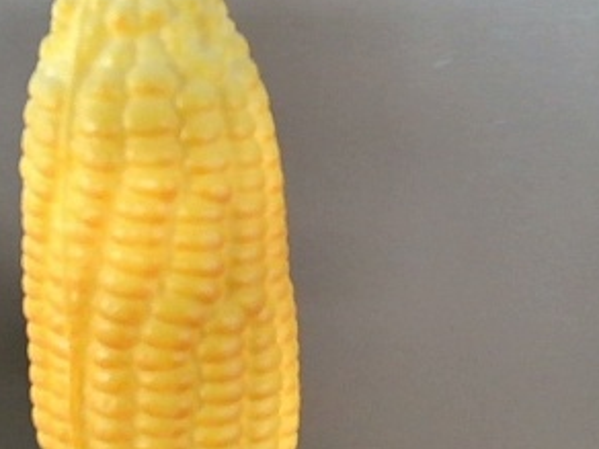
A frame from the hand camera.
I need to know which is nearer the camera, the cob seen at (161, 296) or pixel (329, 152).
cob seen at (161, 296)
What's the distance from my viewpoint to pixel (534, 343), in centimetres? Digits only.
35.7
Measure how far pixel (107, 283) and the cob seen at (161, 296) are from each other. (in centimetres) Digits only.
0.8
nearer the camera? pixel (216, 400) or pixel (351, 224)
pixel (216, 400)
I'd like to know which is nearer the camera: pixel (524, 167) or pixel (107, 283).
pixel (107, 283)
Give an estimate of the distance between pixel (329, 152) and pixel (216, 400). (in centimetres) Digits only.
23.4
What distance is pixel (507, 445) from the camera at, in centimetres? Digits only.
37.3
